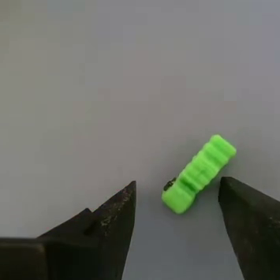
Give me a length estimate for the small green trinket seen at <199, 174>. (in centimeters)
3.5 centimeters

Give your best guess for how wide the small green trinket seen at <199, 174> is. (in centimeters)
1.2 centimeters

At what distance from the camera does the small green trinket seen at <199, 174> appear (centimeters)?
10.3 centimeters

